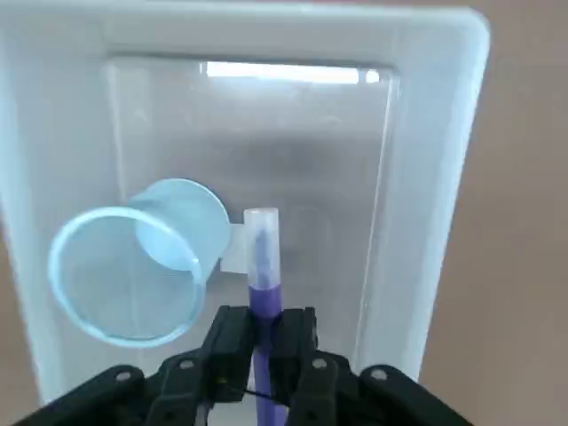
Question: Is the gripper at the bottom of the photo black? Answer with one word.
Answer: Yes

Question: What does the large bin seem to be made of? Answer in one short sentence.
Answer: It seems to be made of translucent plastic.

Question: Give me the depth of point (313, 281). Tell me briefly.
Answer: The range from the camera to point (313, 281) is 0.306 metres.

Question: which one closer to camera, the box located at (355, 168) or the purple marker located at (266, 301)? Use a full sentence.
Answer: Looking at the box located at (355, 168) and the purple marker located at (266, 301), what sits nearer the lens is the purple marker.

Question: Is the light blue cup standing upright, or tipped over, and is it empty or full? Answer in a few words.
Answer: Upright and empty

